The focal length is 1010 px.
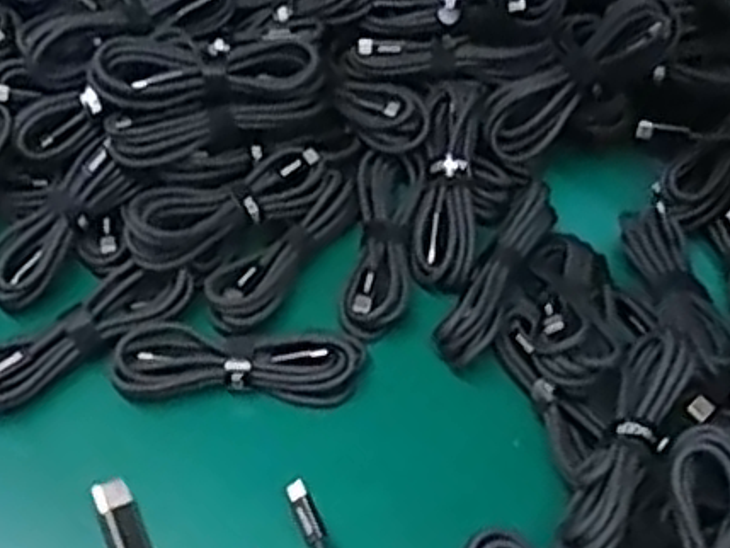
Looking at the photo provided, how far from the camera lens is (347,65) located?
556 millimetres

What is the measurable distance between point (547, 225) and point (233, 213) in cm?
15.5

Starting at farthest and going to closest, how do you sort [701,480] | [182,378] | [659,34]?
[659,34]
[182,378]
[701,480]

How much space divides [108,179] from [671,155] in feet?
0.954

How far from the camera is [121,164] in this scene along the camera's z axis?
1.673 ft

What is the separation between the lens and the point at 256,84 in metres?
0.515

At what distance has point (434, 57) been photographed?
0.545 metres

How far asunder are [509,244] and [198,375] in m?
0.162

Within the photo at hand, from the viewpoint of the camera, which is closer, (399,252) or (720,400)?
(720,400)

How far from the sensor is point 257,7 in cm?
56.3

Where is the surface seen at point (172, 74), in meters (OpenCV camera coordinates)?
(-0.095, -0.099, 0.501)

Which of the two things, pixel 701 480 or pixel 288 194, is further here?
pixel 288 194

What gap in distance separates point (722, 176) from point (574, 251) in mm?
91

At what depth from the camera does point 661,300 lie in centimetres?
47.0

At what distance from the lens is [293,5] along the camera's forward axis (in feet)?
1.822

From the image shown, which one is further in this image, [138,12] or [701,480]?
[138,12]

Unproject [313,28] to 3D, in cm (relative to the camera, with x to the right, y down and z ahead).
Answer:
(-2.8, -13.3, 54.7)

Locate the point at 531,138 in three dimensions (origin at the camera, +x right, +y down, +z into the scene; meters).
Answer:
(0.087, -0.071, 0.530)

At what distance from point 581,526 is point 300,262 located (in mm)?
199

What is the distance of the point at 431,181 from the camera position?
517 millimetres

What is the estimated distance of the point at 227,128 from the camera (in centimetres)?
52.1

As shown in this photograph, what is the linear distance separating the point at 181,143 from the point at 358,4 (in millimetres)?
123

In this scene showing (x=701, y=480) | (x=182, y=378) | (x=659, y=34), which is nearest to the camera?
(x=701, y=480)
